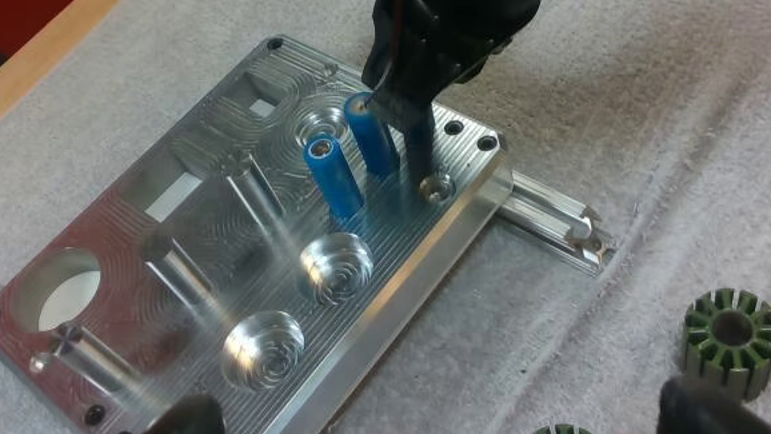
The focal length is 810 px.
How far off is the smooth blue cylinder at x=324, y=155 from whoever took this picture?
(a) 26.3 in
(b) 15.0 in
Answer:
(b)
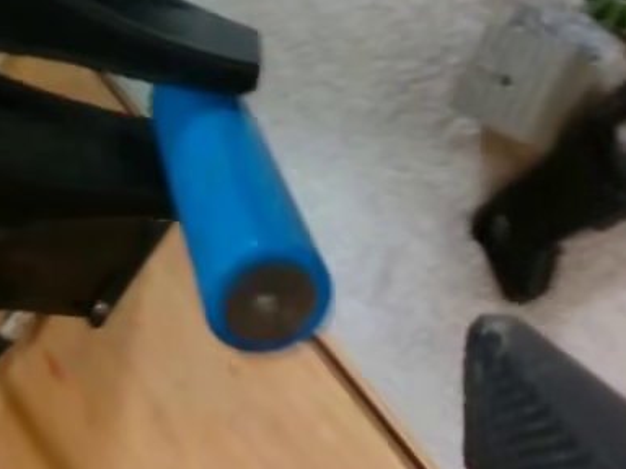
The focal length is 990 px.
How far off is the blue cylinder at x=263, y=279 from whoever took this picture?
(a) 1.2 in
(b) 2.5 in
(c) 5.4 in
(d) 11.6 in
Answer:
(c)
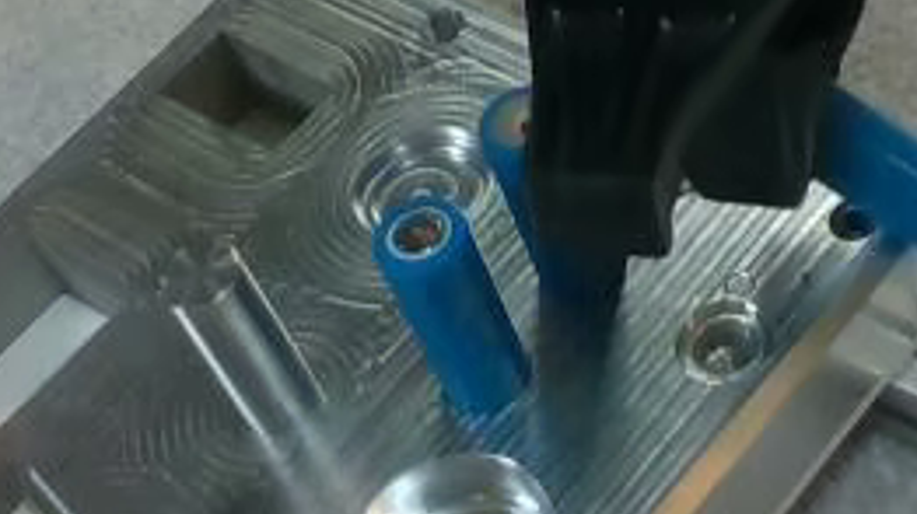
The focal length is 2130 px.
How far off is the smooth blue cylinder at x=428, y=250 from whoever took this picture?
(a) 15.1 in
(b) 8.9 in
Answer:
(a)
